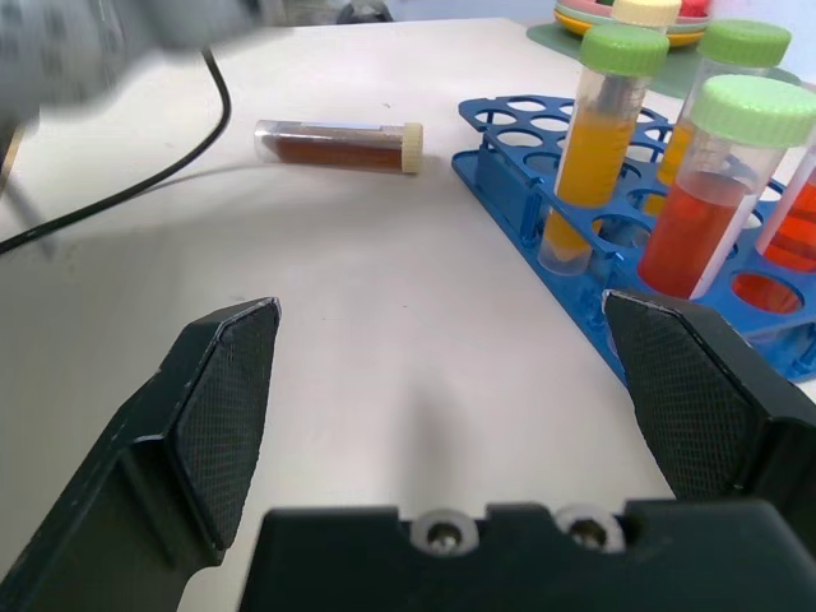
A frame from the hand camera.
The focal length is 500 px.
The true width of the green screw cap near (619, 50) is 3.2 centimeters.
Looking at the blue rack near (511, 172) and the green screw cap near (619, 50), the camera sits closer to the green screw cap.
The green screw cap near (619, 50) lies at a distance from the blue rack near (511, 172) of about 9.0 centimeters.
